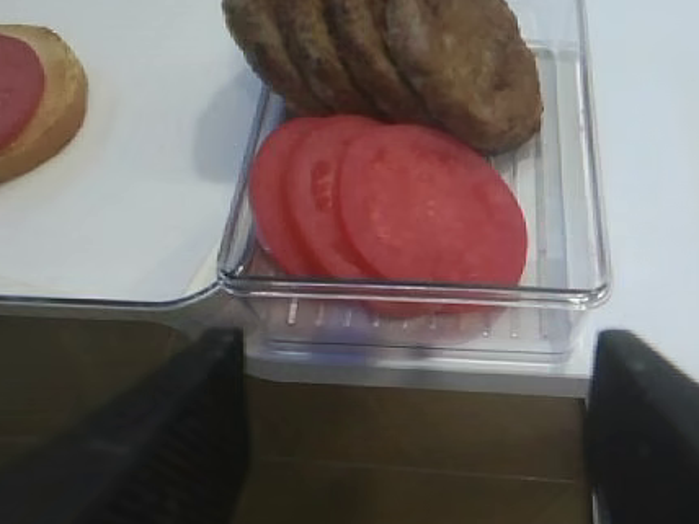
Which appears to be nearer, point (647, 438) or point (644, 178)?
point (647, 438)

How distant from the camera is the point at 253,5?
1.023 feet

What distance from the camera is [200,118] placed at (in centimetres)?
37.9

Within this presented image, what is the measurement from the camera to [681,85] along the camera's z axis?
37.0cm

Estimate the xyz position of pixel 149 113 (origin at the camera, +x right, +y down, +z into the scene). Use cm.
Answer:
(-9.4, -7.0, 38.3)

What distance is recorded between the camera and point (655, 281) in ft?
1.018

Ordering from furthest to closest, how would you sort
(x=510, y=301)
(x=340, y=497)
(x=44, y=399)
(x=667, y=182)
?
(x=44, y=399), (x=340, y=497), (x=667, y=182), (x=510, y=301)

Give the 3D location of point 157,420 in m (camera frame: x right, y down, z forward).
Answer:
(-0.021, 0.017, 0.091)

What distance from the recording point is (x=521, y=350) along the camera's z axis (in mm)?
298

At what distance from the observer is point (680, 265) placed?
1.029 feet

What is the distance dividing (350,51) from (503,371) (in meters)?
0.138

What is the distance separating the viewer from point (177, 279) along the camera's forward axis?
329 millimetres

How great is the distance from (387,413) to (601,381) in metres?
1.109

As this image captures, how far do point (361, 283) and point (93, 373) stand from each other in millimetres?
1077

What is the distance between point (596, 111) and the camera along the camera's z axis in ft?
1.194

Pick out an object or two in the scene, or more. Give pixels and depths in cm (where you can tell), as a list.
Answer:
- clear tub (588, 150)
- tomato slices (392, 203): 29.7 cm

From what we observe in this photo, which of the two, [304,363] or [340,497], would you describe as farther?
[340,497]

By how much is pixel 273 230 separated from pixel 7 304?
10.8 cm
